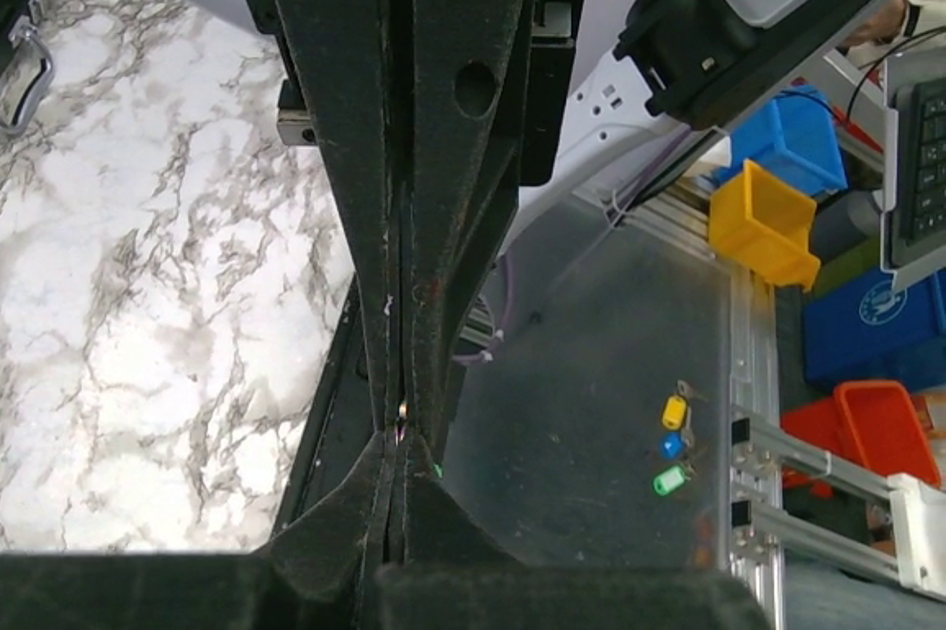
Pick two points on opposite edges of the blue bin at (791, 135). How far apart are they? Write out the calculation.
Actual size: about 16.3 cm
Edge pixels: (731, 156), (835, 134)
Apparent size = sqrt((835 - 731)^2 + (156 - 134)^2) = 106 px
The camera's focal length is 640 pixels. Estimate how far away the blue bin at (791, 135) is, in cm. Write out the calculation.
Depth = focal length * actual size / apparent size = 640 * 16.3 / 106 = 98.4 cm
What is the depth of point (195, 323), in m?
0.590
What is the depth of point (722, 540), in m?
0.758
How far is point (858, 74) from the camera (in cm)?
65.6
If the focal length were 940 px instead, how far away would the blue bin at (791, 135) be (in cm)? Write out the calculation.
Depth = focal length * actual size / apparent size = 940 * 16.3 / 106 = 144.5 cm
